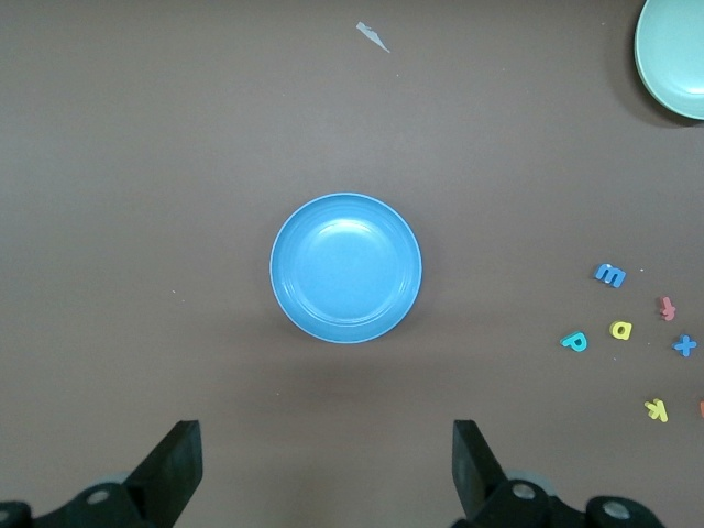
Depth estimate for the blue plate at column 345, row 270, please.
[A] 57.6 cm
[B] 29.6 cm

A

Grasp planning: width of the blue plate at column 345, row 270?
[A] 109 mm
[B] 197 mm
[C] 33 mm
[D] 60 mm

B

